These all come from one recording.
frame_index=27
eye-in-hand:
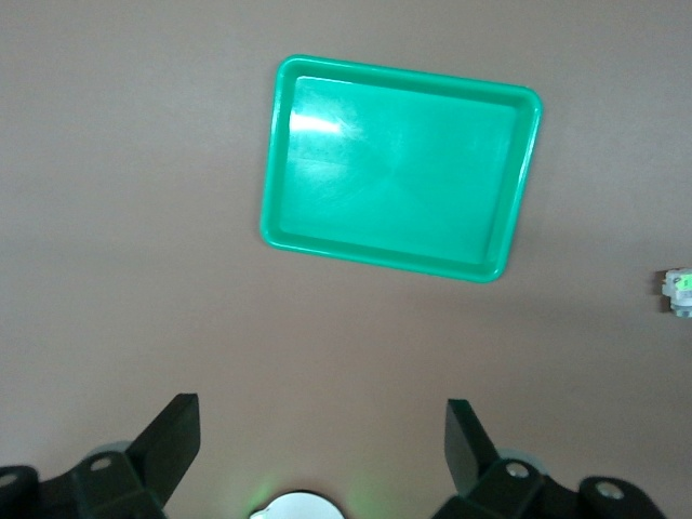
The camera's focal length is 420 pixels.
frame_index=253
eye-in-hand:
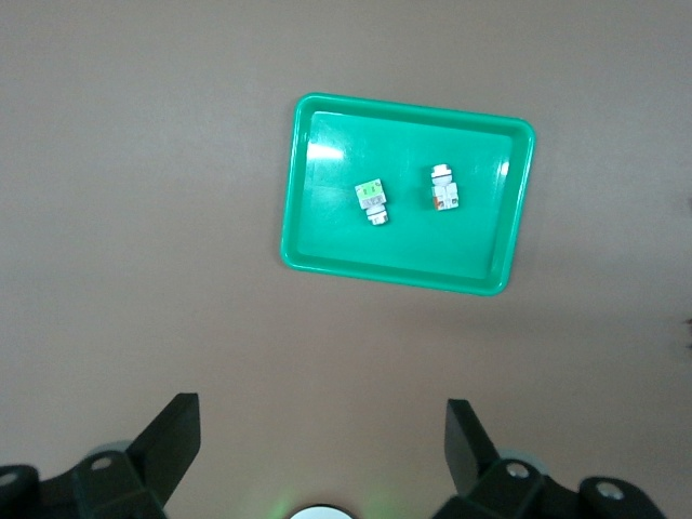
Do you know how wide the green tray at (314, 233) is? About 34.0 centimetres, judging by the image.
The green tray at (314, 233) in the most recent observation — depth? Roughly 63.9 centimetres.
